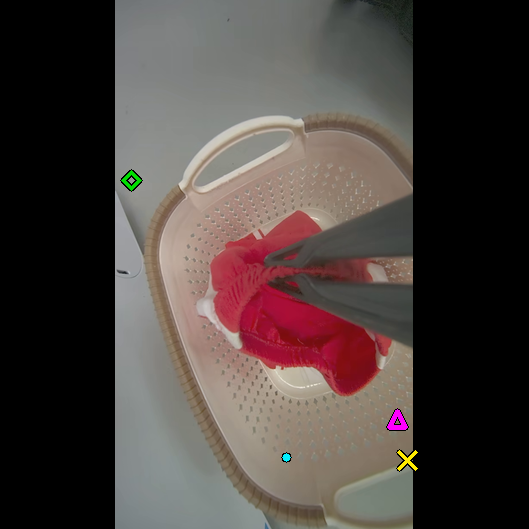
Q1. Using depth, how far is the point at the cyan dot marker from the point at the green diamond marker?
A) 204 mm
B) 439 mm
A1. B) 439 mm

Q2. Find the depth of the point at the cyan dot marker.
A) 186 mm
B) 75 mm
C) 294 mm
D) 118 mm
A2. A) 186 mm

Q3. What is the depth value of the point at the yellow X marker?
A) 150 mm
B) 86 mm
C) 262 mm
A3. A) 150 mm

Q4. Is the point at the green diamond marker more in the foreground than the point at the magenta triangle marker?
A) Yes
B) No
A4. B) No

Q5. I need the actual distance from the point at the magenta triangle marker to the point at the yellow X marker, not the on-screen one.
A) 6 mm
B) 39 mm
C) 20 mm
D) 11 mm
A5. B) 39 mm

